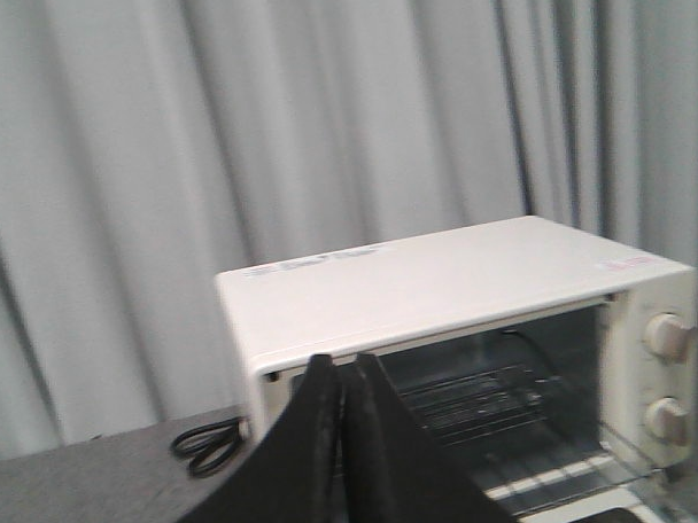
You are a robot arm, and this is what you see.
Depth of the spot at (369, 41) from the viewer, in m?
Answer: 0.635
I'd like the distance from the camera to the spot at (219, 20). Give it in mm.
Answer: 610
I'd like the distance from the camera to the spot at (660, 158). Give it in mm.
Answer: 835
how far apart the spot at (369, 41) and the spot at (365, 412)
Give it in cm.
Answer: 61.2
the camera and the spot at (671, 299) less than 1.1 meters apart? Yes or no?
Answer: Yes
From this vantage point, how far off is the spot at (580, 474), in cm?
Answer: 47.4
